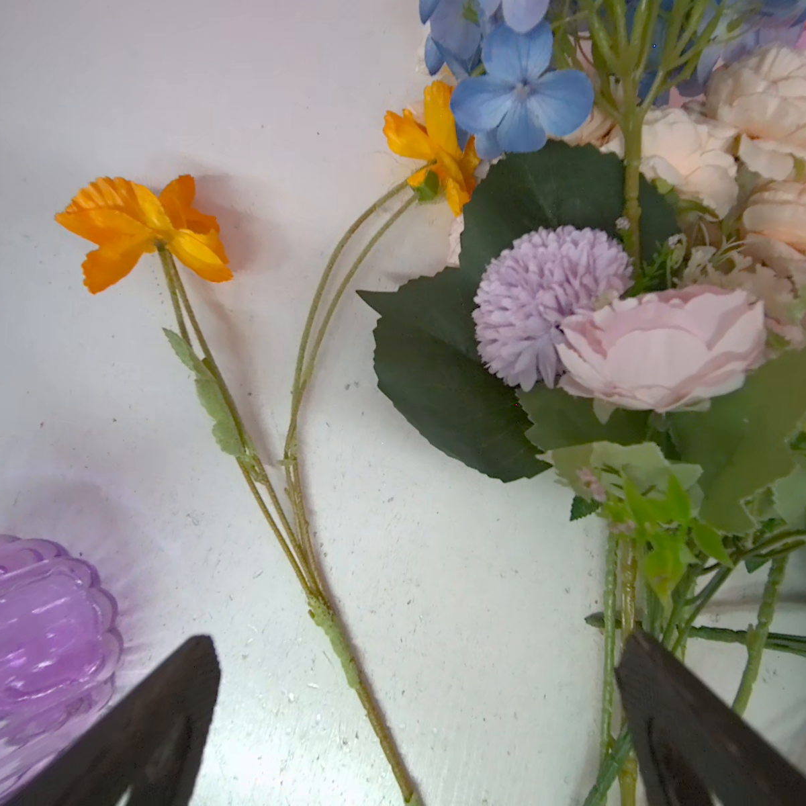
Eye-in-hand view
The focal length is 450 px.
Which way should the lilac pompon bloom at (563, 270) slide to get closer to the centre of the photo, left or right? Answer: left
If I slice the image with a vertical cut through the gripper, which piece, right or left, would not contain the lilac pompon bloom? Answer: left
